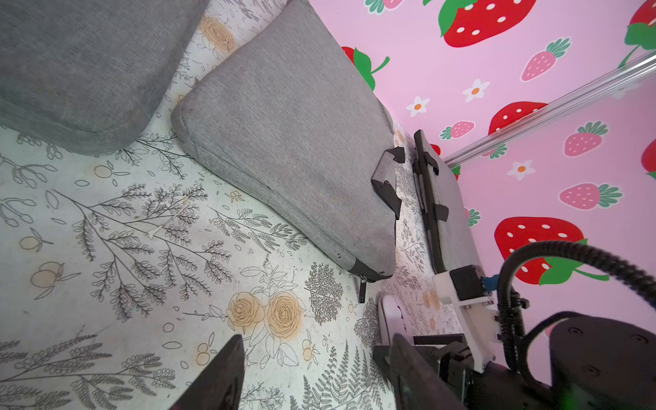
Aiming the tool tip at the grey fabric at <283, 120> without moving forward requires 41 mm to the left and 59 mm up.
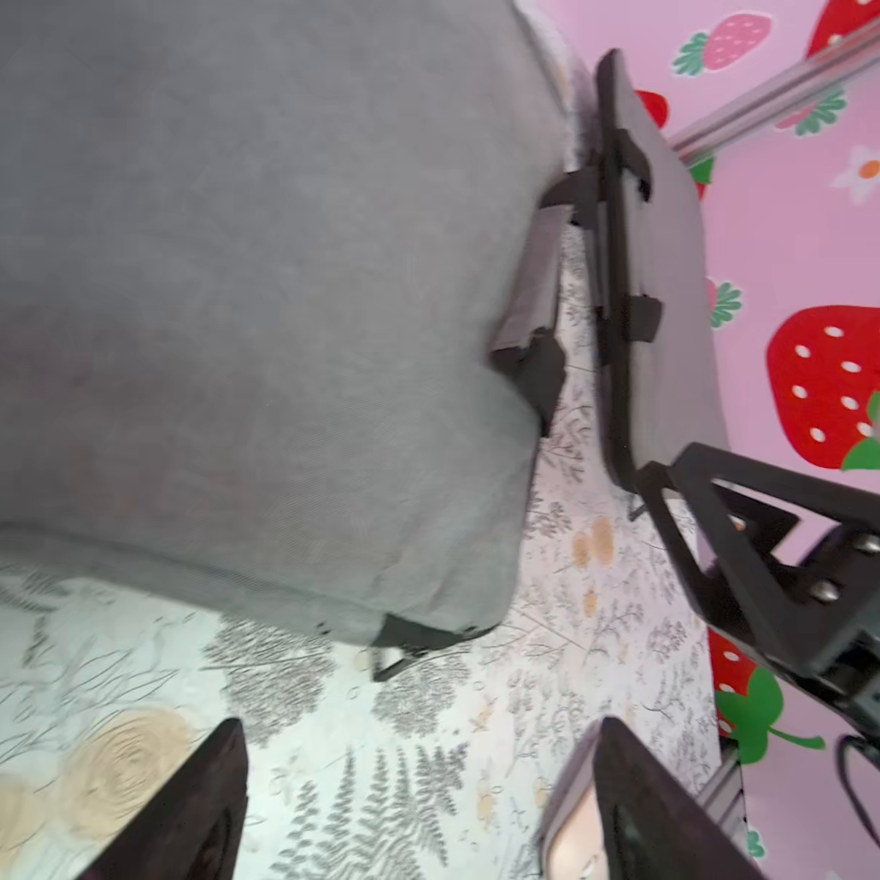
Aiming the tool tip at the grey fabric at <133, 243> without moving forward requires 89 mm to the left and 75 mm up.
